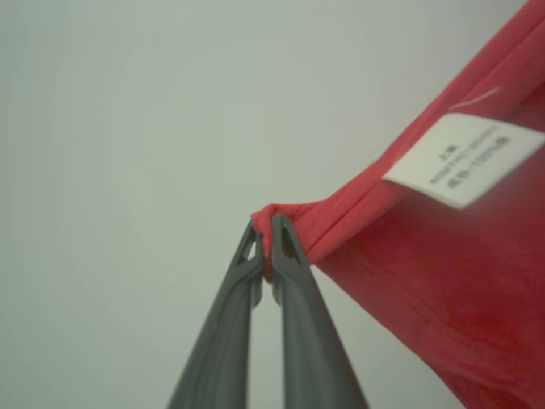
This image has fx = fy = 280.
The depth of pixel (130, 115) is 334 mm.
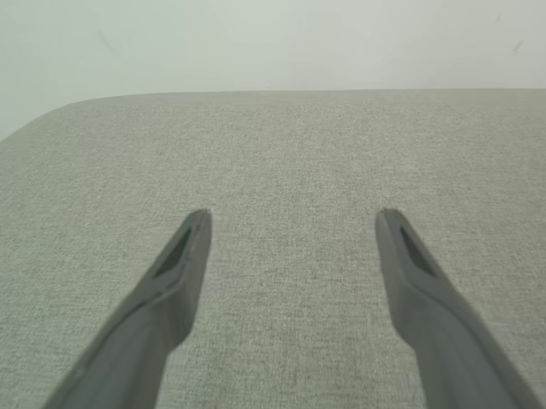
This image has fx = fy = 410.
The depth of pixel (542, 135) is 304 mm.
